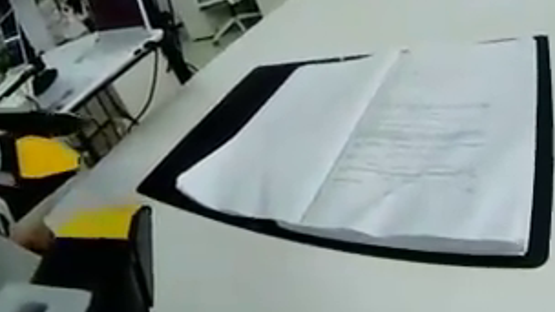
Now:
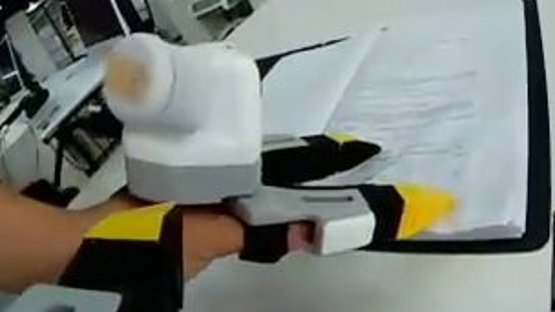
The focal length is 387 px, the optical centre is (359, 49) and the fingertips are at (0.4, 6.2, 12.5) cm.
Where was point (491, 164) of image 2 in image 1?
[500, 188]
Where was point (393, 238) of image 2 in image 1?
[406, 246]
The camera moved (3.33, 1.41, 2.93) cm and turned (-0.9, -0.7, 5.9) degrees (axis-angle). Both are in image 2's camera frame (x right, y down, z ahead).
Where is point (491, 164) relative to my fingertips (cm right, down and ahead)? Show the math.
Match in image 1: (500, 188)
Lens distortion: too large to triangulate
Estimated depth ≈ 23.4 cm
Right of the camera ≈ 8.6 cm
Down from the camera ≈ 7.5 cm
From the fingertips = (right, down, depth) - fingertips = (8.6, 7.5, 23.4) - (0.4, 6.2, 12.5) = (8.2, 1.3, 10.9) cm
Would closing now pinch that exact spot? no
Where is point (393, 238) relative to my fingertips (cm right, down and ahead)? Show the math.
Match in image 1: (406, 246)
Lens distortion: too large to triangulate
Estimated depth ≈ 19.5 cm
Right of the camera ≈ 1.9 cm
Down from the camera ≈ 10.4 cm
From the fingertips = (right, down, depth) - fingertips = (1.9, 10.4, 19.5) - (0.4, 6.2, 12.5) = (1.5, 4.2, 7.0) cm
Would closing now pinch that exact spot? no
